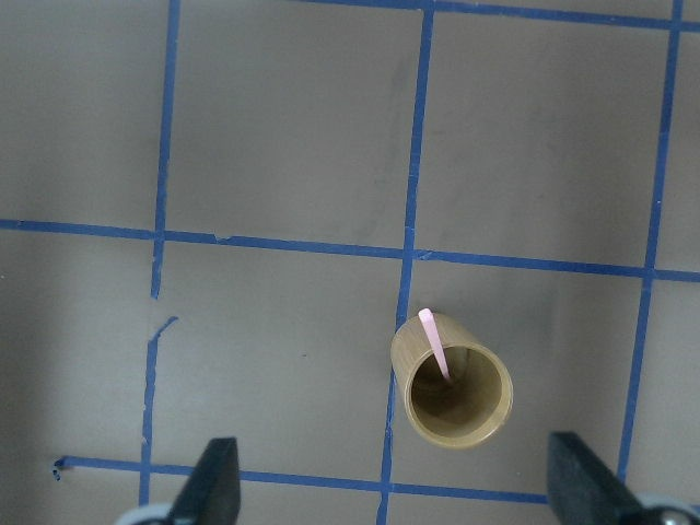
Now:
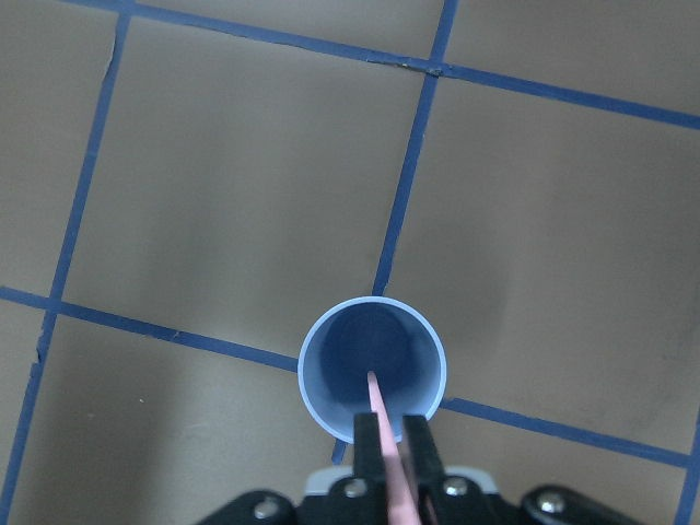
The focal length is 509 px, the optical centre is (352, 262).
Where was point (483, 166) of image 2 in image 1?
[224, 58]
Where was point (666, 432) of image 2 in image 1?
[384, 235]
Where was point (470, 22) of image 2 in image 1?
out of view
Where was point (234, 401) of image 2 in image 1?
[72, 266]
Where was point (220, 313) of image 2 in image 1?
[48, 202]
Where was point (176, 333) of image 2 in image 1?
[19, 222]
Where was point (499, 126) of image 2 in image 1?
[231, 25]
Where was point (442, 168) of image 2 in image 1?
[194, 64]
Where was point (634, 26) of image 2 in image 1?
out of view
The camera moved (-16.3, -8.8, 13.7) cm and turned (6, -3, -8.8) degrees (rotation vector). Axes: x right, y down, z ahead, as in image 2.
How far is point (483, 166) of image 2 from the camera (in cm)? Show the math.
In image 1: (224, 58)
Lens distortion: small
Corrected for the turn = (224, 58) rotated by (-6, 3, 8.8) degrees = (283, 105)
Parallax in x = 283 - 483 = -200 px
Pixels from centre = 283 - 352 = -69 px
Depth = (focal length × move right - pixels from centre × move ahead) / parallax = (509 × (-16.3) - (-69) × 13.7) / (-200) = (-8296.7 - (-945.3)) / (-200) = -7351.4 / (-200) = 36.8 cm
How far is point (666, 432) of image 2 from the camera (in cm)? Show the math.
In image 1: (384, 235)
Lens distortion: small
Corrected for the turn = (384, 235) rotated by (-6, 3, 8.8) degrees = (410, 295)
Parallax in x = 410 - 666 = -256 px
Pixels from centre = 410 - 352 = 58 px
Depth = (focal length × move right - pixels from centre × move ahead) / parallax = (509 × (-16.3) - 58 × 13.7) / (-256) = (-8296.7 - 794.6) / (-256) = -9091.3 / (-256) = 35.5 cm
